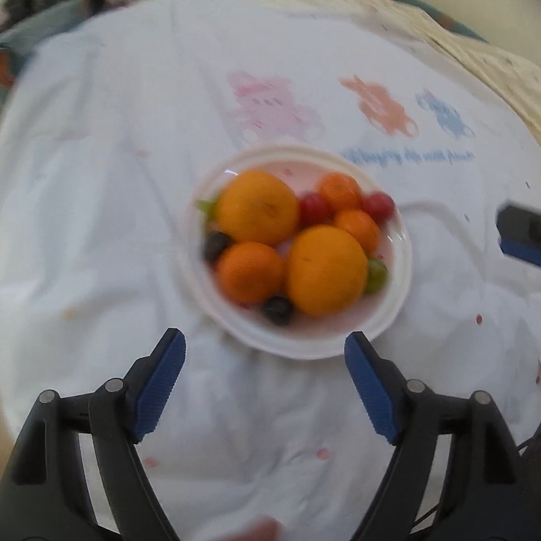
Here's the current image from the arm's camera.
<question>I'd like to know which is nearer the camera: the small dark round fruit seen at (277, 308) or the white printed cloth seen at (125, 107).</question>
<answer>The small dark round fruit.</answer>
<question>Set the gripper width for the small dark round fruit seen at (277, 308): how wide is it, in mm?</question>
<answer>22 millimetres.</answer>
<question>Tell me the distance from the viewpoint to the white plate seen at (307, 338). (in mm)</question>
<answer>178 millimetres.</answer>
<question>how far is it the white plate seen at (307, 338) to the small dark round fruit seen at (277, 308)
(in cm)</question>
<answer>3.1 centimetres.</answer>
